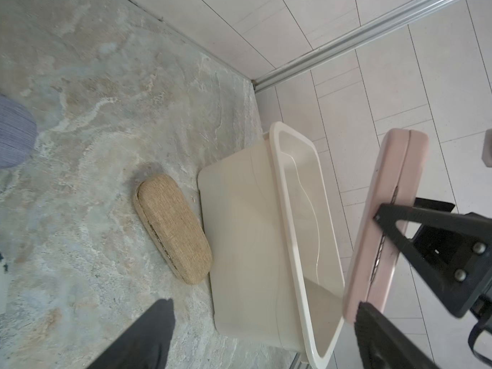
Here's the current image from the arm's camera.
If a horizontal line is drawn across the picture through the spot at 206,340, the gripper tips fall above it.
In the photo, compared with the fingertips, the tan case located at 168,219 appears higher.
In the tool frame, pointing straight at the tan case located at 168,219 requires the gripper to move down.
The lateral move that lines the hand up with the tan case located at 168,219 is 13 cm left.
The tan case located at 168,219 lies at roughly 32 cm from the camera.
